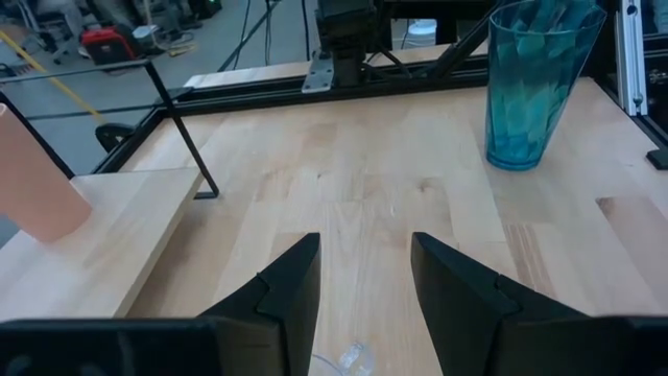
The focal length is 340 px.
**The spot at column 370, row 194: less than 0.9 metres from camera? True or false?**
True

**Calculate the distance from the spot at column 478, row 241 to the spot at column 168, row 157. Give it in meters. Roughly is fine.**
0.46 metres

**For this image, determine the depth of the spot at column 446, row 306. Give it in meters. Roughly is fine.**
0.08 metres

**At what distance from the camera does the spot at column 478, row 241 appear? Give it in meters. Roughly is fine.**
0.32 metres

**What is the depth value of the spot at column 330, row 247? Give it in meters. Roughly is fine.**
0.35 metres

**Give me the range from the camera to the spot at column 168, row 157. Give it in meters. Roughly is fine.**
0.53 metres

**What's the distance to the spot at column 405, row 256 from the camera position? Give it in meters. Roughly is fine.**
0.32 metres

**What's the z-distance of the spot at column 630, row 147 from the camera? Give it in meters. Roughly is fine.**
0.38 metres

